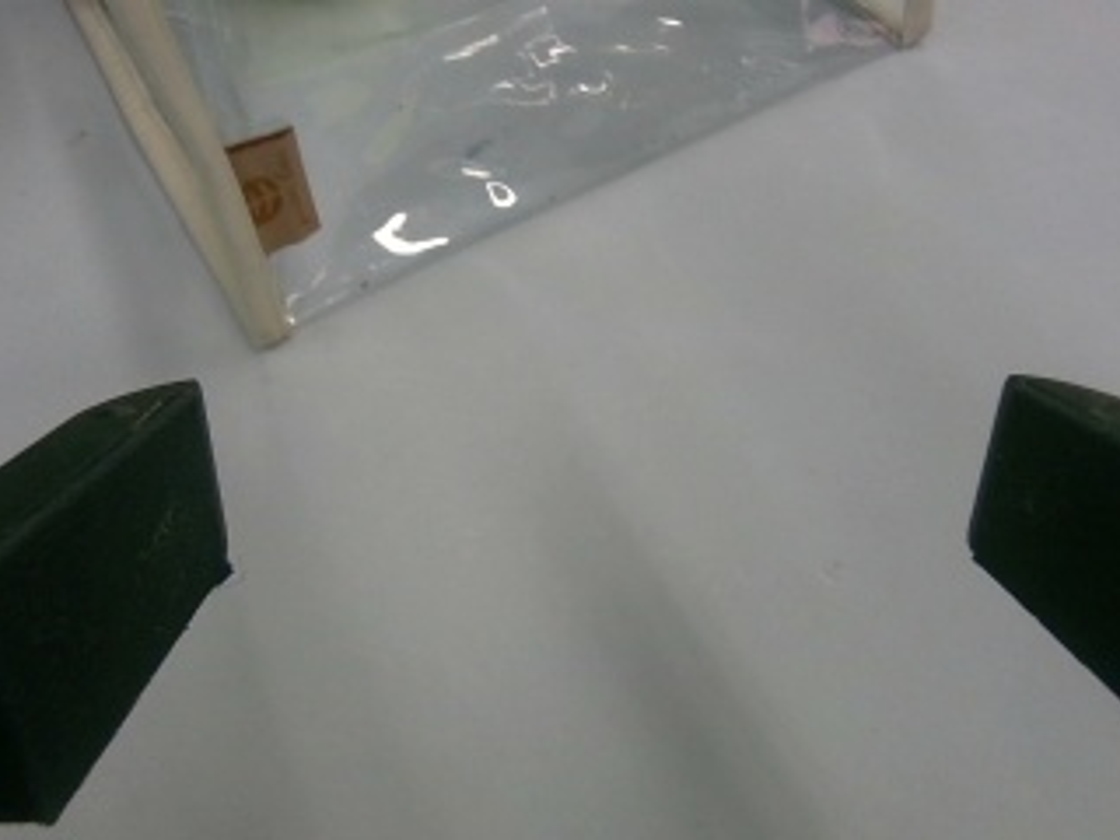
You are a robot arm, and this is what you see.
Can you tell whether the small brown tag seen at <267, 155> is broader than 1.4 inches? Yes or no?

No.

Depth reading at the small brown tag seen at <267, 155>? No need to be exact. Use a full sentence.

Relative to the camera, the small brown tag seen at <267, 155> sits at a depth of 7 inches.

